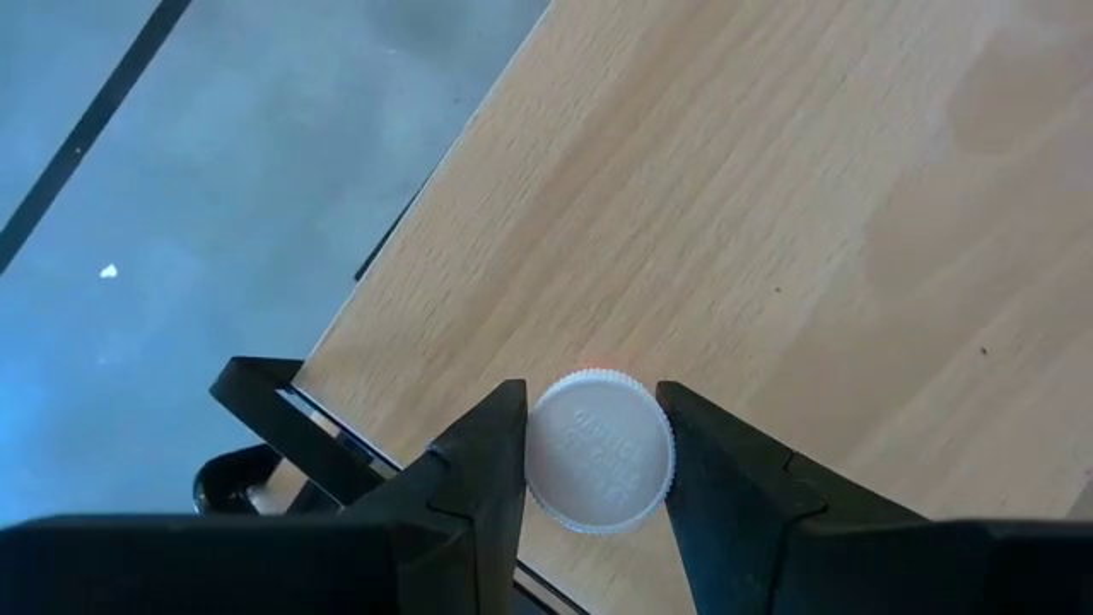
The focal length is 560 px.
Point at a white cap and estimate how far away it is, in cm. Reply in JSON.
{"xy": [596, 448], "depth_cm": 9.2}
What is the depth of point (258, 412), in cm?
13.6
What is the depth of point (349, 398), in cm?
16.7
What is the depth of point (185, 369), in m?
1.359
